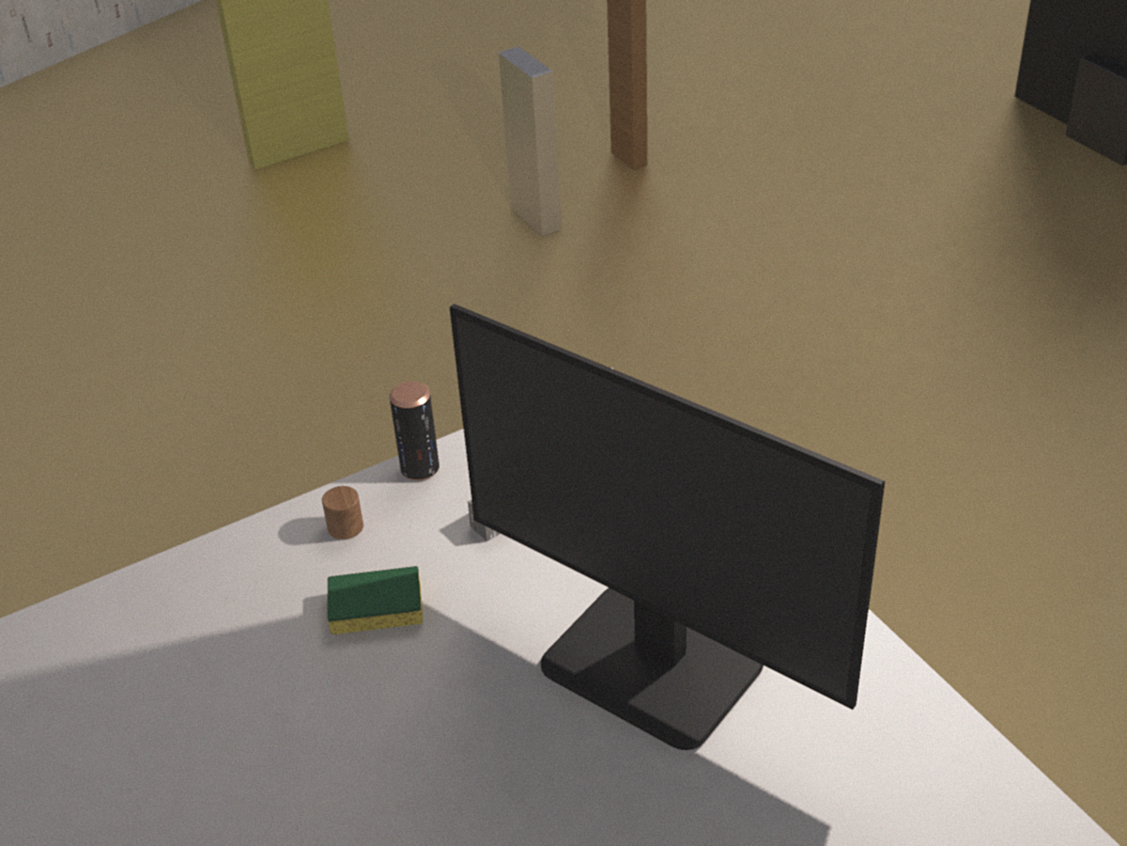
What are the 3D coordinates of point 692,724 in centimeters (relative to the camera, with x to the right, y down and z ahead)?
(14.2, 33.2, 161.8)

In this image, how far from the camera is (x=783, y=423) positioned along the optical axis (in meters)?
3.293

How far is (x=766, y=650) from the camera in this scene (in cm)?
154.2

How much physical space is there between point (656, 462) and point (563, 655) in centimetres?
33.0

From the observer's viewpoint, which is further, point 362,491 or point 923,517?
point 923,517

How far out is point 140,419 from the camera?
340.7 centimetres

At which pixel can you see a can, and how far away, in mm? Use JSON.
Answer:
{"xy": [414, 430], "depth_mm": 1902}

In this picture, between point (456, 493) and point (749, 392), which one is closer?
point (456, 493)

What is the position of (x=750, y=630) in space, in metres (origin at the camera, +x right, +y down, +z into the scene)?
(0.197, 0.217, 1.540)

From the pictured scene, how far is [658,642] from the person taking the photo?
167.3cm

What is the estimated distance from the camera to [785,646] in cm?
151.9

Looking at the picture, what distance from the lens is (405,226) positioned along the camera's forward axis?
4004mm

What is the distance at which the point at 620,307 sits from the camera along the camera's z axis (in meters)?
3.664

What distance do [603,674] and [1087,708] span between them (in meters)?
1.339

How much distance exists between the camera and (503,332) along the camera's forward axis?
1.521 meters

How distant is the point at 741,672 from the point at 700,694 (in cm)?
5.7

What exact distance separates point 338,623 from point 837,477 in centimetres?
68.3

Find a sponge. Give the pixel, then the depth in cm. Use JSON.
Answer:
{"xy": [375, 600], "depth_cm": 175.7}

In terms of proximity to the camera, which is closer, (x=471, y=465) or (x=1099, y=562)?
(x=471, y=465)
